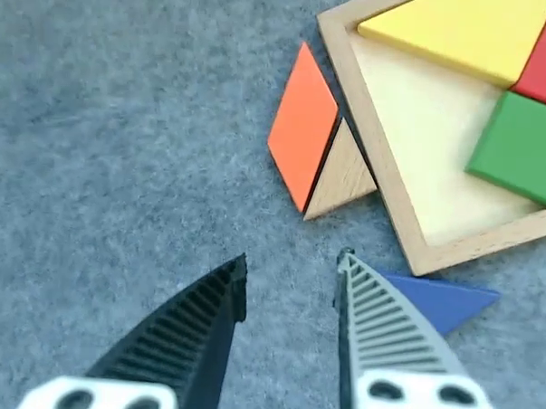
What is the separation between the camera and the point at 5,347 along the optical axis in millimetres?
210

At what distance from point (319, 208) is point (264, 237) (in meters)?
0.03

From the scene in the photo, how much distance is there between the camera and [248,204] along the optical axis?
189 mm

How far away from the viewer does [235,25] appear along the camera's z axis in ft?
0.63

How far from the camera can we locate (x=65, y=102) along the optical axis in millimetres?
207

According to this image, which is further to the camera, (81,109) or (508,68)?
(81,109)

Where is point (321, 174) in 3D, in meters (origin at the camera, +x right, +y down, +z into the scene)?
(0.021, -0.013, 0.175)

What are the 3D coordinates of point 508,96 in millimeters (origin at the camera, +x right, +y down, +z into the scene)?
(92, -43, 162)

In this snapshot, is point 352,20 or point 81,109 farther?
point 81,109

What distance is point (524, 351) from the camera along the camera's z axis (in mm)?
169

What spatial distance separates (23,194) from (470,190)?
214mm

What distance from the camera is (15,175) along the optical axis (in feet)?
0.69

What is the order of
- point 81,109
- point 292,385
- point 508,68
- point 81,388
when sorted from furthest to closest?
point 81,109
point 292,385
point 508,68
point 81,388

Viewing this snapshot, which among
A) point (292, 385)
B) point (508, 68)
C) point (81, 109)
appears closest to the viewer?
point (508, 68)

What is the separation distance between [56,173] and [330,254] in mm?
143

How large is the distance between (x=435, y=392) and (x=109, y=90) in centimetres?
19.2

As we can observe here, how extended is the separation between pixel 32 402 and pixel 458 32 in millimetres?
184

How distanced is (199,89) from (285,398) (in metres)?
0.15

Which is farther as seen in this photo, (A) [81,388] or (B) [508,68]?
(B) [508,68]

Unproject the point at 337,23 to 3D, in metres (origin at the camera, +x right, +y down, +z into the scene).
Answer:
(0.028, -0.078, 0.177)

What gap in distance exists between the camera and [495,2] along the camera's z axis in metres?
0.17

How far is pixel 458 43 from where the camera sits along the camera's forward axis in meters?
0.17

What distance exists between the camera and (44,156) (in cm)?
20.8
